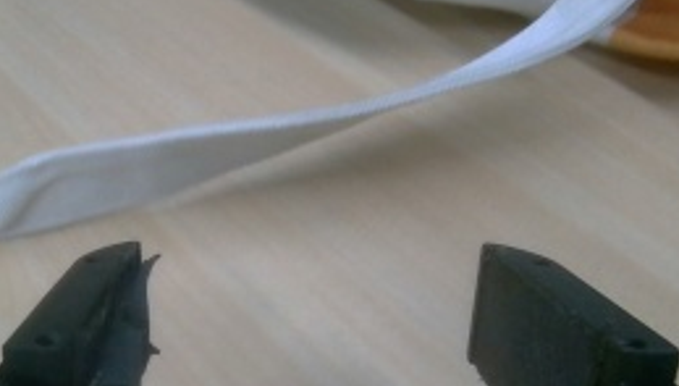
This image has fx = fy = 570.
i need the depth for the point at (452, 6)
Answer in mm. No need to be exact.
221
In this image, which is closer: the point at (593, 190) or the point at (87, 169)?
point at (87, 169)
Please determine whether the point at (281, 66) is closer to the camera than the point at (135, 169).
No
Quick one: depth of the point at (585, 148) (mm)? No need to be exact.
184
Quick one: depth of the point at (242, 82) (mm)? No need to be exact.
194
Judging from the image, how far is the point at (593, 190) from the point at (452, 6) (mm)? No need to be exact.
87
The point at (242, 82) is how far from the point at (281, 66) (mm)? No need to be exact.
15
